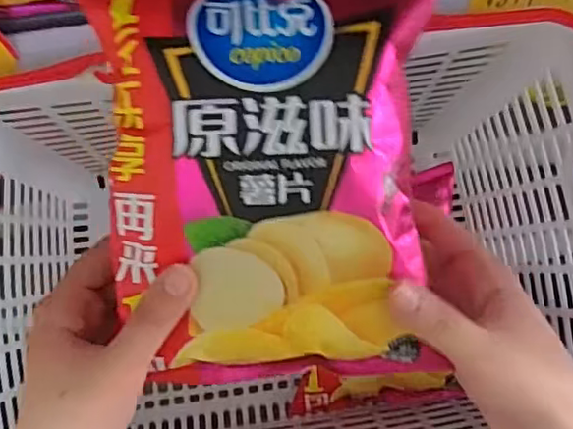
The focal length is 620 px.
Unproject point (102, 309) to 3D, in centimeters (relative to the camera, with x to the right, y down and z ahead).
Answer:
(-8.5, 4.4, 29.0)

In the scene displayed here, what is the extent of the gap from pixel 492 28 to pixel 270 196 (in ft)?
0.782

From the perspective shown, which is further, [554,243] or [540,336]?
[554,243]

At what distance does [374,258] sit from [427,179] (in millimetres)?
300

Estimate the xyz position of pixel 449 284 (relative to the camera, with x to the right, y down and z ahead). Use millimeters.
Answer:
(78, 33, 304)

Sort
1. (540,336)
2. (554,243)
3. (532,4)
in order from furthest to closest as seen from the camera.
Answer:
(554,243), (532,4), (540,336)

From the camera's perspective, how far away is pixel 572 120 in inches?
16.10

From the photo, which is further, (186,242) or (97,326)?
(97,326)

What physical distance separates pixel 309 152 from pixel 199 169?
0.044 meters

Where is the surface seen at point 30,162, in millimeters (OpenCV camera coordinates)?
(-205, -42, 492)

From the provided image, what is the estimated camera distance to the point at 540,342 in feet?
0.919

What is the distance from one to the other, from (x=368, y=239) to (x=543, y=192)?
25.8cm

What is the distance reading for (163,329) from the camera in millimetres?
260

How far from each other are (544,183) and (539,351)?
0.214 meters

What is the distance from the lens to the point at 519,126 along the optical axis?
466 mm

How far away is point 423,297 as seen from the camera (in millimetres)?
260

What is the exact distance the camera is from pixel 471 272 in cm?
30.3

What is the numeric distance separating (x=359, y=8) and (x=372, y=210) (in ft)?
0.277

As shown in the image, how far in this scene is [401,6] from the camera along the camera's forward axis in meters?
0.259

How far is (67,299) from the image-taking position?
281 millimetres

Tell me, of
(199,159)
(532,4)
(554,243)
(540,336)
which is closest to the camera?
(199,159)

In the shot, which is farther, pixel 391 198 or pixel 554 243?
pixel 554 243

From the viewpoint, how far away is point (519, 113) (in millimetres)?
462
